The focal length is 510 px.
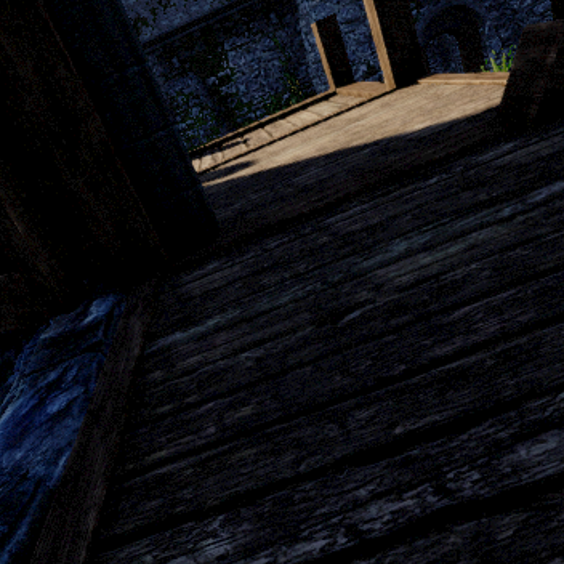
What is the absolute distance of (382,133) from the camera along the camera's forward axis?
4.08 metres

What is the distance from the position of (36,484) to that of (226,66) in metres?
25.9

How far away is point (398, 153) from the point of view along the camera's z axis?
11.2ft

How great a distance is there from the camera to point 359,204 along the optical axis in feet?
9.11

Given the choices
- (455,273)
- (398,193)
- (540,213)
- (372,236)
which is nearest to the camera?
(455,273)

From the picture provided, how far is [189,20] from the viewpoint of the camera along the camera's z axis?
23570 millimetres

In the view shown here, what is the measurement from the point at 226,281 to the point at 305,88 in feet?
82.9

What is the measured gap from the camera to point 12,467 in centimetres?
174

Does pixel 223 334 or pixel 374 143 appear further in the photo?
pixel 374 143

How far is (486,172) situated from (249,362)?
1.54 m

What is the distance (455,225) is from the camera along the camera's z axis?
2.12 metres

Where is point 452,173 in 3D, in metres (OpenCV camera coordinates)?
(0.85, -0.54, 2.70)

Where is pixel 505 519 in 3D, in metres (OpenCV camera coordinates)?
(0.39, 0.42, 0.94)

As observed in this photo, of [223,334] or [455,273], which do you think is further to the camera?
[223,334]

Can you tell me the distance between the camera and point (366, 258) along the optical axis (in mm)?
2134

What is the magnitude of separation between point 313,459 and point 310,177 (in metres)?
2.75

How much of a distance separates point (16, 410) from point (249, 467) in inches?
51.6

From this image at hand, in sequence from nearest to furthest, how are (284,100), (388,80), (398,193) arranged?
(398,193) → (388,80) → (284,100)

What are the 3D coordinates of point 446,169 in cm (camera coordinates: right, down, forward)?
(84, -58, 277)

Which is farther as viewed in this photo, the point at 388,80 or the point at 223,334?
the point at 388,80

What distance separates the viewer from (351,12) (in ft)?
70.1

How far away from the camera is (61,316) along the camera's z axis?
2.76 m

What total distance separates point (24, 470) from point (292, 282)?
48.9 inches
